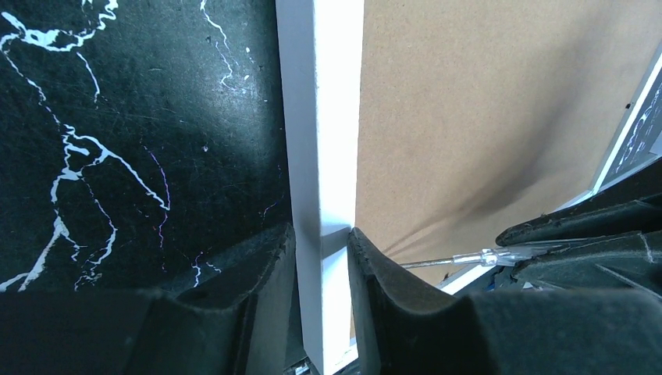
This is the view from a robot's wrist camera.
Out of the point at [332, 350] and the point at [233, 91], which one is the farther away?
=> point at [332, 350]
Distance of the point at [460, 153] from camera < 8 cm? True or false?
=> false
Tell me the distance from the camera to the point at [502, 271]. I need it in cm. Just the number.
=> 36.5
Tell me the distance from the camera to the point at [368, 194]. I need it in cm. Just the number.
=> 15.6
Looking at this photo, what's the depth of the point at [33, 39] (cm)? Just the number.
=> 8.4
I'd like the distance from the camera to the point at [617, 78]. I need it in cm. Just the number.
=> 25.3
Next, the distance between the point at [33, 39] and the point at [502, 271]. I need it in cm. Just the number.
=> 40.7
